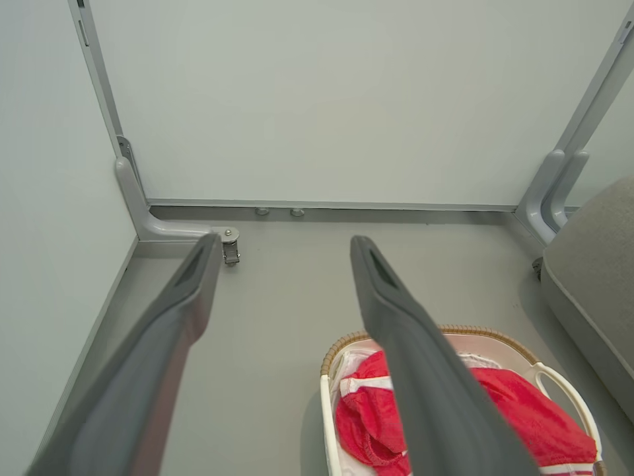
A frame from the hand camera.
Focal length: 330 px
Q: Give the depth of the point at 363,161 relative to the camera.
[A] 1566 millimeters
[B] 721 millimeters
[C] 332 millimeters
[D] 153 millimeters
A: B
Q: Which is the more distant of the point at 143,368 and the point at 477,127?
[A] the point at 143,368
[B] the point at 477,127
A: B
Q: How far back from the point at 15,250 is the point at 435,194 along the optical axis?
[A] 320 millimeters
[B] 509 millimeters
A: B
Q: For this image, determine the depth of the point at 65,188.
[A] 380 millimeters
[B] 2611 millimeters
[C] 1374 millimeters
[D] 723 millimeters
A: A
Q: I'd like to know the distance between the point at 15,250 and the point at 477,127.
[A] 805 millimeters
[B] 1458 millimeters
[C] 2640 millimeters
[D] 444 millimeters
A: A
Q: the depth at the point at 358,199?
[A] 399 millimeters
[B] 790 millimeters
A: B
Q: Find the distance between the point at 65,188 and the point at 143,368.
[A] 251 millimeters
[B] 444 millimeters
[C] 1395 millimeters
[D] 787 millimeters
A: B
Q: Estimate the true distance between the point at 435,194 and the point at 363,161.
[A] 209 millimeters
[B] 124 millimeters
A: A
